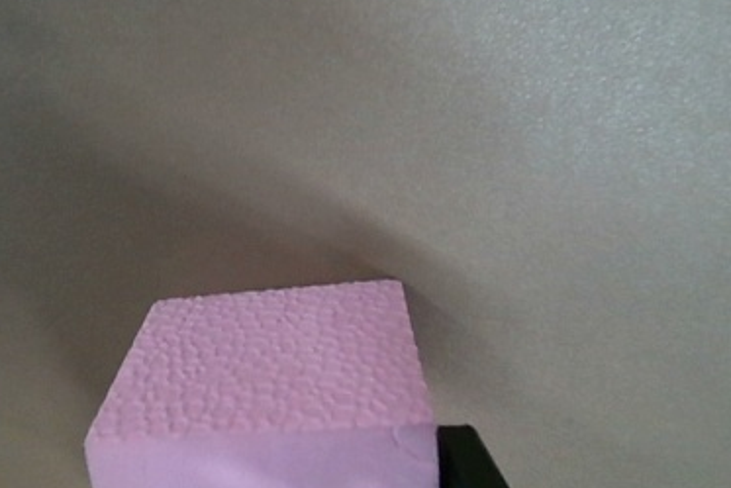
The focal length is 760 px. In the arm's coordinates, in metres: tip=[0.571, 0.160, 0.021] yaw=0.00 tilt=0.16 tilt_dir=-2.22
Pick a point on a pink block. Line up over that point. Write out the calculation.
Pink block: at (263, 461)
Spot straight below the gripper: (215, 437)
Error right in the image ≈ 0.014 m
Error up in the image ≈ 0.018 m, ignoring height (the point only appears below the landing spot because of the viewpoint)
Image right, in the arm's axes = (cos(yaw), sin(yaw)) = (cos(0.00), sin(0.00)) = (1.000, 0.000)
Image up, in the arm's axes = (-sin(yaw), cos(yaw)) = (0.000, 1.000)
Move = error right × image right + error up × image up = 0.014 × (1.000, 0.000) + 0.018 × (0.000, 1.000) = (0.014, 0.018) m
New position = tip + move = (0.571, 0.160) + (0.014, 0.018) = (0.585, 0.178) m
Distance to move = √(0.014² + 0.018²) = 0.023 m
Already lined up (within 0.02 m)? 0.023 ≥ 0.02, so no
